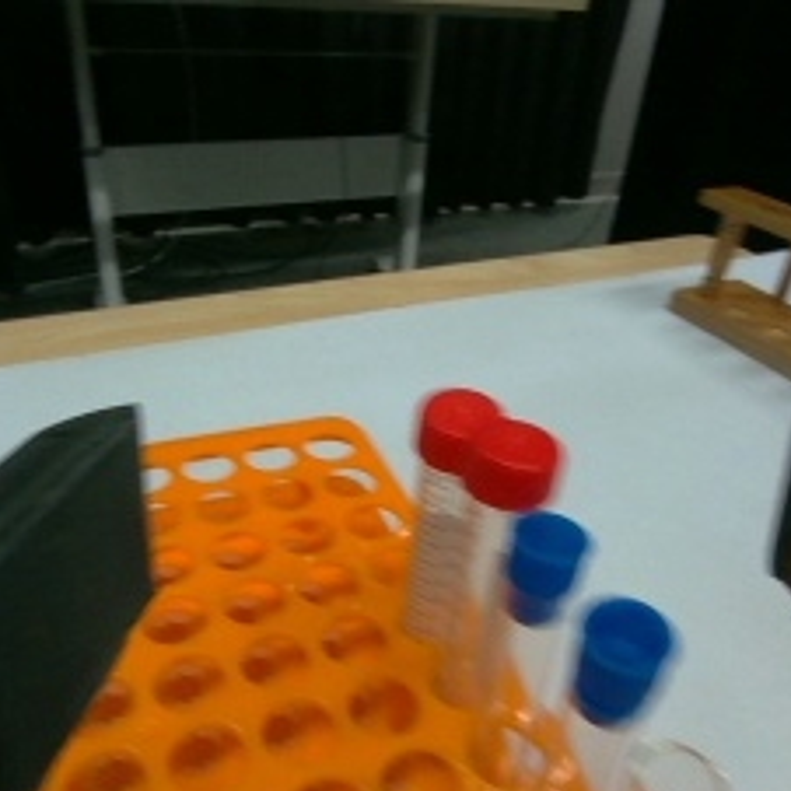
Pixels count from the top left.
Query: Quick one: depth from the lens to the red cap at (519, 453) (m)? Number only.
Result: 0.155
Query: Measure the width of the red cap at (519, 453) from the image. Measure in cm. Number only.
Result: 1.6
